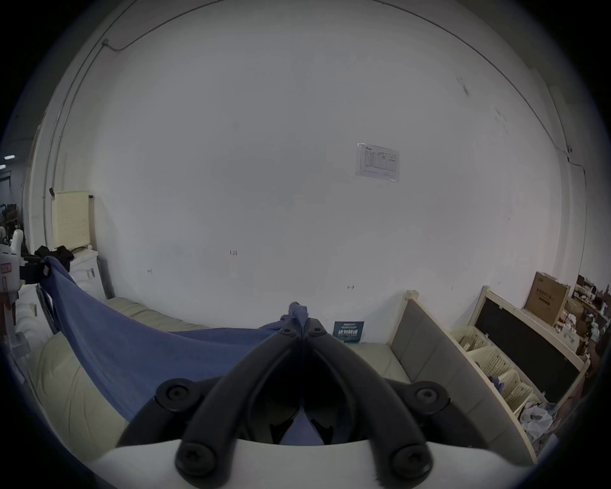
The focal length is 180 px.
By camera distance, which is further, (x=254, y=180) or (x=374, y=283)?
(x=374, y=283)

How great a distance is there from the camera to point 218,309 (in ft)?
3.12

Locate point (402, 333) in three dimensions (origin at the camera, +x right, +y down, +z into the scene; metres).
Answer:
(0.519, 0.476, 0.809)

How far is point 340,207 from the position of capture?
83.1 centimetres

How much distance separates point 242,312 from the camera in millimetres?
951

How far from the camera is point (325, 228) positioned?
2.796 feet

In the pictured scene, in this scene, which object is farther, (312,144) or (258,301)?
(258,301)

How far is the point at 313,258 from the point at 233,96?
0.98 meters

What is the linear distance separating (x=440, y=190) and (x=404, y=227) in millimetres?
324

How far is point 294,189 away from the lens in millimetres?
815

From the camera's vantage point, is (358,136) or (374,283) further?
(374,283)

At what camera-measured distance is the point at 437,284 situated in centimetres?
91.0

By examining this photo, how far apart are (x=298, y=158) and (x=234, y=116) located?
1.389 feet

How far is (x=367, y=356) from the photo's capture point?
32.36 inches

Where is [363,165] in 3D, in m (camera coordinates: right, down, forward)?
(0.276, -0.380, 0.787)

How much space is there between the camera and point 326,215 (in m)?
0.84

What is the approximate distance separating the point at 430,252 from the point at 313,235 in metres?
0.67

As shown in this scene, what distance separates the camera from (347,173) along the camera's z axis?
797 mm

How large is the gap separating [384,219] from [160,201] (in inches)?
49.53

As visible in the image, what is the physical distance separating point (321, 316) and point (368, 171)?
31.49 inches

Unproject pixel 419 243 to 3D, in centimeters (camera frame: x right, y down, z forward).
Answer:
(62.4, -0.5, 86.2)
